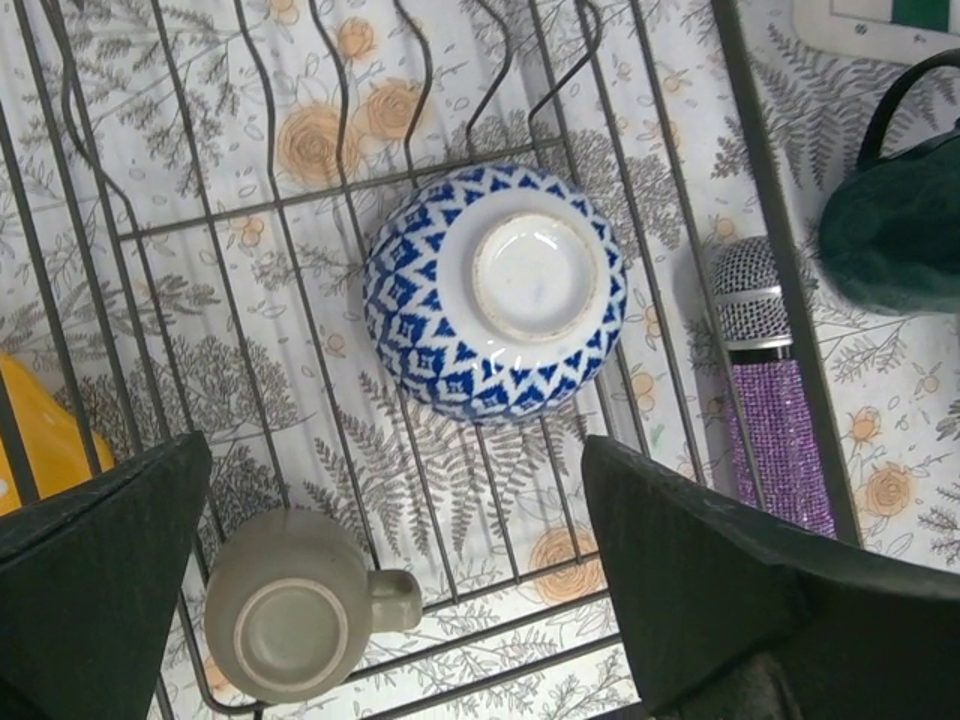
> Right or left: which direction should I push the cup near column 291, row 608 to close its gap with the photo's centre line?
Right
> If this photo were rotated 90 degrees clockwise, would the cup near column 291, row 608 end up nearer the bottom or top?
Top
